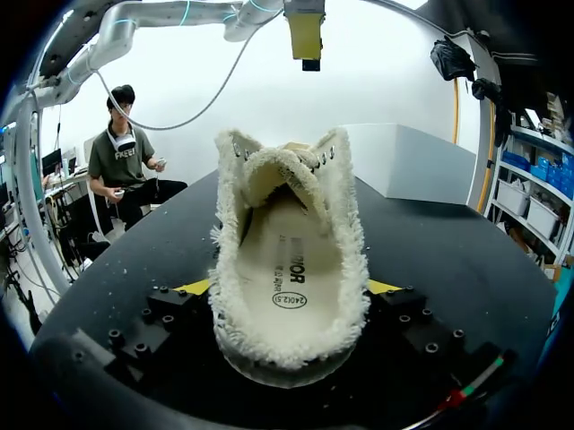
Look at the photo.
Prompt: Which is nearer to the camera, would you say: the spot at column 237, row 58 or the spot at column 356, row 184?
Response: spot at column 356, row 184

Prompt: The spot at column 322, row 81 or the spot at column 264, row 359, farther from camera?
Response: spot at column 322, row 81

Prompt: Quick one: depth of the spot at column 283, row 245? I need it in mm.
Response: 132

Prompt: What is the distance between the camera and the spot at column 420, row 118? I need it in mm.
Response: 1282

Prompt: Depth estimate for the spot at column 283, row 53, please. I need it in mm.
Response: 1136

Prompt: Can you measure the spot at column 237, row 58 to the spot at column 283, row 53? I need it in mm.
Response: 385

